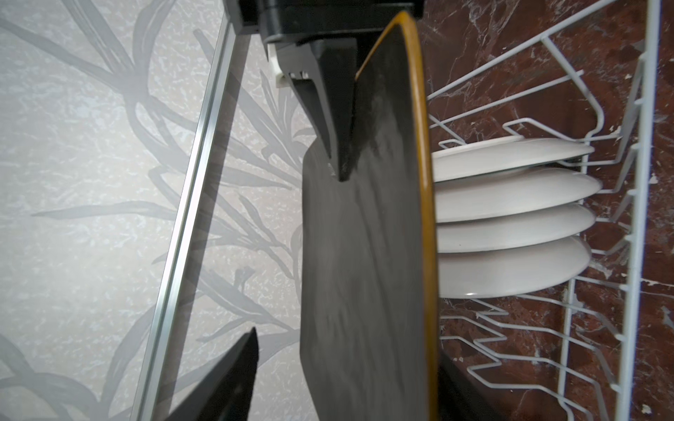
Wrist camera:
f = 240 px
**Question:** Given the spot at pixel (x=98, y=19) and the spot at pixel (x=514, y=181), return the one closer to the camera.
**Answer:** spot at pixel (x=514, y=181)

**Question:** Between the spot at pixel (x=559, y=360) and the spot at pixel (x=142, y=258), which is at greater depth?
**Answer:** spot at pixel (x=142, y=258)

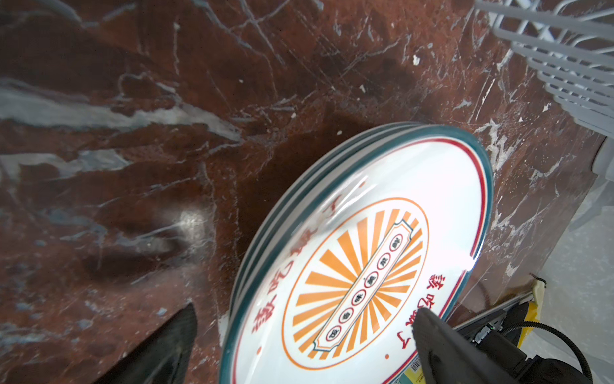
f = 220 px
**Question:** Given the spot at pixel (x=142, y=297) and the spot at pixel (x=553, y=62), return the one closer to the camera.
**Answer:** spot at pixel (x=142, y=297)

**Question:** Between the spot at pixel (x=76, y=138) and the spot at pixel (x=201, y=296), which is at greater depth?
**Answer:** spot at pixel (x=201, y=296)

